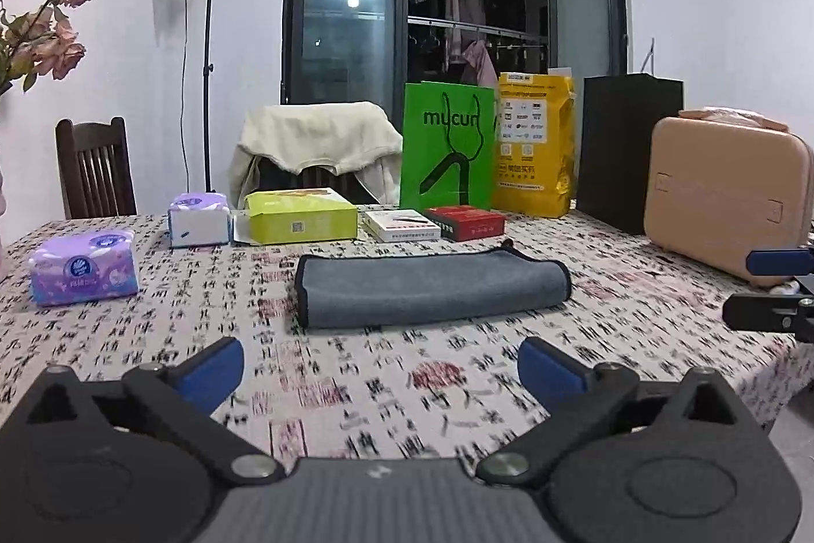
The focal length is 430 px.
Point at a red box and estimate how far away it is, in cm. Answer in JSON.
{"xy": [462, 221], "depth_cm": 70.0}
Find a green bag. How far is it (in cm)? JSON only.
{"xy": [446, 168], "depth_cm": 84.8}
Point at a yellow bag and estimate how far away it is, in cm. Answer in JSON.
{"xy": [536, 104], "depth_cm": 83.8}
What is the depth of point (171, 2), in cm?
164.6
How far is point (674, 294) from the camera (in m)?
0.468
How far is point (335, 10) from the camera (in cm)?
214.4
